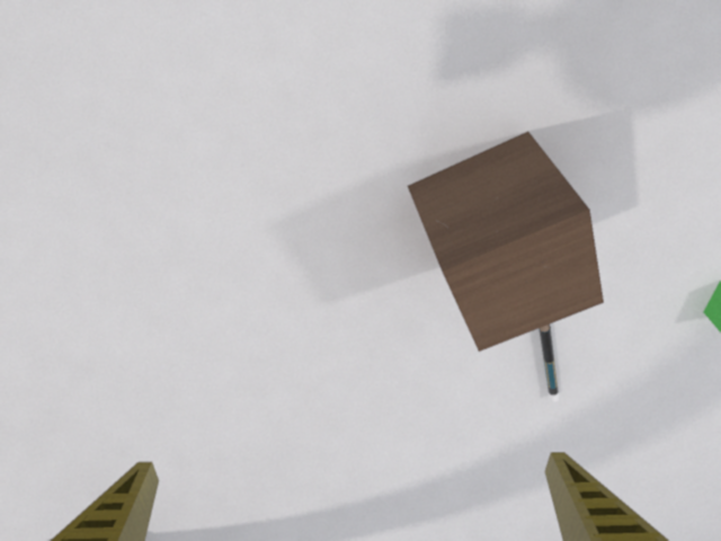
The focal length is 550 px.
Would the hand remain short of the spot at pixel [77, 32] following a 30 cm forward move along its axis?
no
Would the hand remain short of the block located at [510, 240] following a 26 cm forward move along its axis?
no
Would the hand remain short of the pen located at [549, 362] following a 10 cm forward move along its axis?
yes
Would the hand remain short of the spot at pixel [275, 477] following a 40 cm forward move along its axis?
no
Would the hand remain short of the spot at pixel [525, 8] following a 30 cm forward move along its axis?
no
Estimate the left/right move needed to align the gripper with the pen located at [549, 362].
Close to 5.3 in right.
